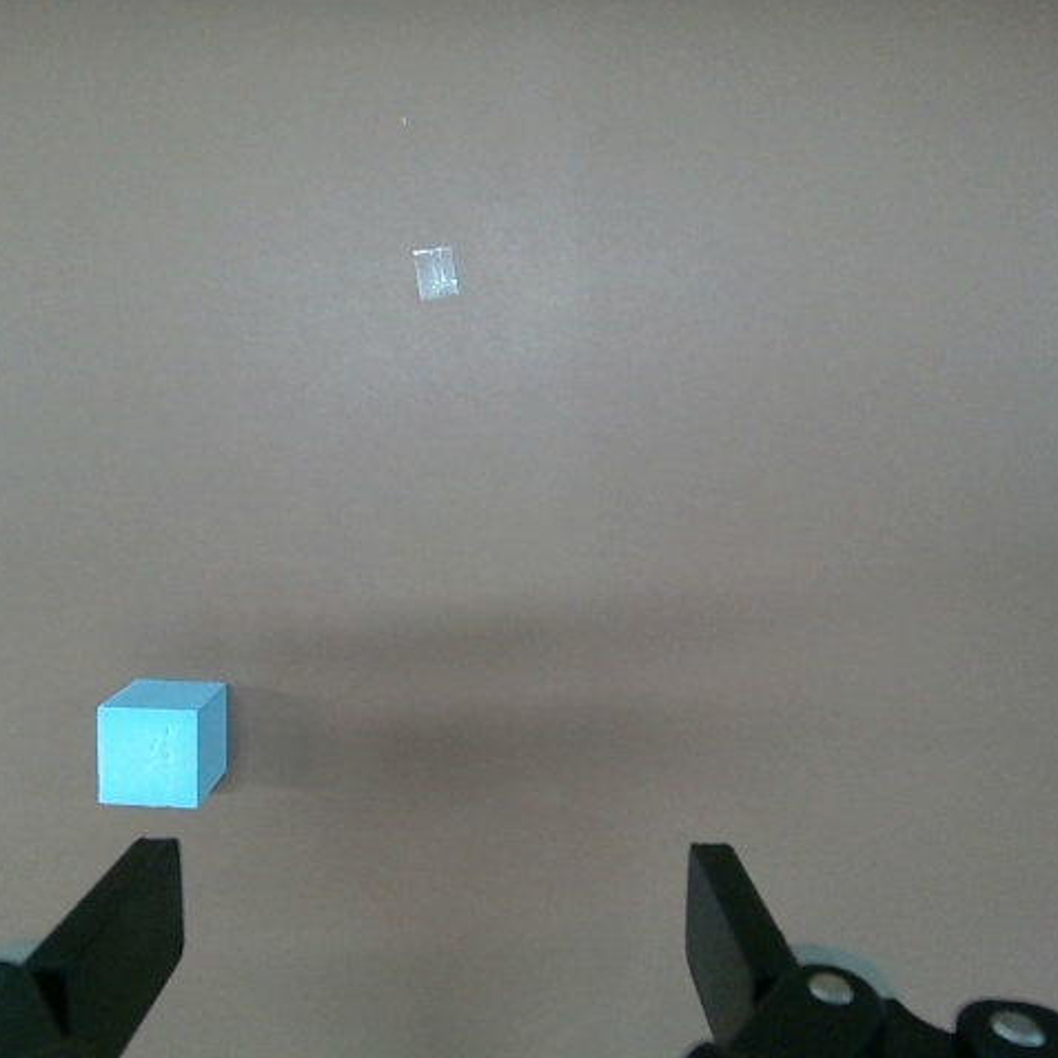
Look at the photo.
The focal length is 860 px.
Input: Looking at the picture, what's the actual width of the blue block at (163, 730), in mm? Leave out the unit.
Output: 76
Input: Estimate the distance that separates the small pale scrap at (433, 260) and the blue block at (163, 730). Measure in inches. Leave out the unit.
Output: 12.8
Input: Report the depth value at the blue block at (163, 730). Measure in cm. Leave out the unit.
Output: 50.8
